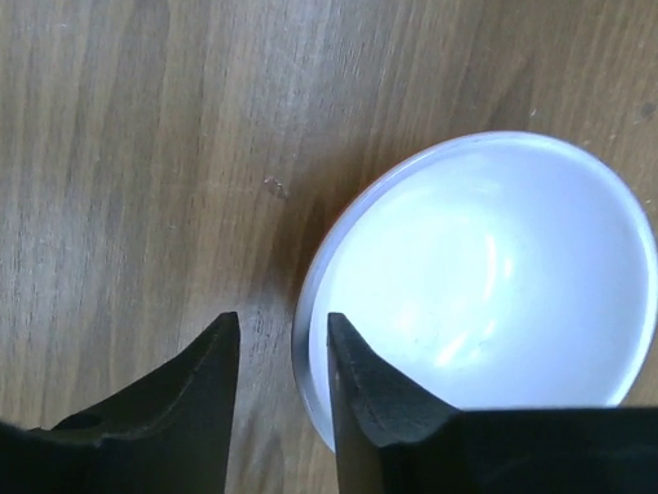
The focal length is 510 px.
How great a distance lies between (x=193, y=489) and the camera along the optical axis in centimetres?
7.8

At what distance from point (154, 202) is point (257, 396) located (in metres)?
0.09

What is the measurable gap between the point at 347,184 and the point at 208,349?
0.10 metres

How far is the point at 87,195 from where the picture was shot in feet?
0.56

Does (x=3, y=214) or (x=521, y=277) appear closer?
(x=3, y=214)

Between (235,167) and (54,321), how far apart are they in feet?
0.29

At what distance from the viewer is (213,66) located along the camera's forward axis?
0.17 metres

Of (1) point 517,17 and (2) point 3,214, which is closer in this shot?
(2) point 3,214

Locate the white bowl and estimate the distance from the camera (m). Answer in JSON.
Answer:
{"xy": [493, 281], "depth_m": 0.194}

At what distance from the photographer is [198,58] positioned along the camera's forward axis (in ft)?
0.56

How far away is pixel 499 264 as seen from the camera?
19.2 cm

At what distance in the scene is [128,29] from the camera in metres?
0.16

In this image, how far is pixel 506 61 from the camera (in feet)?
0.64

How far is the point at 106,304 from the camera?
182 mm

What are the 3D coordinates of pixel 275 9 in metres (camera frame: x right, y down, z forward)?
(-0.018, -0.080, 0.171)

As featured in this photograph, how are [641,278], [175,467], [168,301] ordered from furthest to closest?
[168,301] → [641,278] → [175,467]

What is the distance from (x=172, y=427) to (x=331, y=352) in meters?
0.05

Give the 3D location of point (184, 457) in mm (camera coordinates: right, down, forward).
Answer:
(-21, 31, 73)
